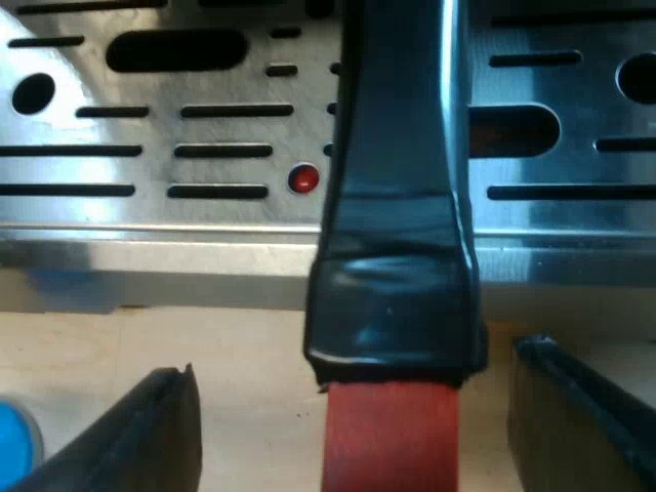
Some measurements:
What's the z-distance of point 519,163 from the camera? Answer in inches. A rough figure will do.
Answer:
8 inches
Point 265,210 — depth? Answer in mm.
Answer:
212 millimetres
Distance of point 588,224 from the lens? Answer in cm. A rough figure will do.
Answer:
19 centimetres
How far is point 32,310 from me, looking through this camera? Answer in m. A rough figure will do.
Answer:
0.26 metres
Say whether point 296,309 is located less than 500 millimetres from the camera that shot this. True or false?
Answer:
True
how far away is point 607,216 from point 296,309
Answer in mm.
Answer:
110 millimetres
